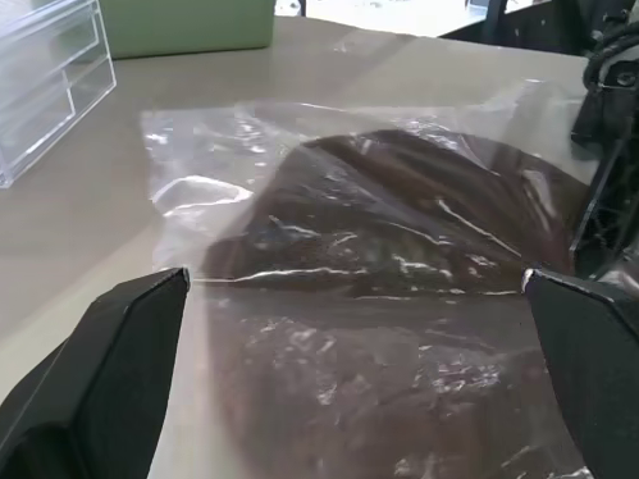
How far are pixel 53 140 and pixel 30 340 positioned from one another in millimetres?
209

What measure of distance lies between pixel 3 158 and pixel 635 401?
358 millimetres

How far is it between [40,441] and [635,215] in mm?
226

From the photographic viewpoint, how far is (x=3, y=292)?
8.91 inches

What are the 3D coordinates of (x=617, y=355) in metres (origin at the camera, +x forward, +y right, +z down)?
(0.072, 0.044, 0.017)

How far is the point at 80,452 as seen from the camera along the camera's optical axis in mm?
59

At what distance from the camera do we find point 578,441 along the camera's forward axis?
8.2 centimetres

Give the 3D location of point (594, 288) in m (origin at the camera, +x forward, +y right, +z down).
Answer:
(0.082, 0.045, 0.008)

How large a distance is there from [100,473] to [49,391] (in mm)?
12

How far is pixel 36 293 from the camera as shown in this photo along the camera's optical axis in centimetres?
22.5

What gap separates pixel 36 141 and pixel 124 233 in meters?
0.15

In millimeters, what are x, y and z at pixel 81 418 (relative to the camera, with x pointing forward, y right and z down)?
(59, -28, 21)

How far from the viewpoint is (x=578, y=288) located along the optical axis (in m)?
0.08

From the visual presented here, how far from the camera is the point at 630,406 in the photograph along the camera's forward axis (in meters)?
0.07

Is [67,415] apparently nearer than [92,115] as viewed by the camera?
Yes

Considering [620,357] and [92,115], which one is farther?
[92,115]

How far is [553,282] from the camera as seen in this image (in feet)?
0.30

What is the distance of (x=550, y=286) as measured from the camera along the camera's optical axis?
93mm

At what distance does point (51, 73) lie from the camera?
0.37 metres

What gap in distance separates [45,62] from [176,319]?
1.150 feet
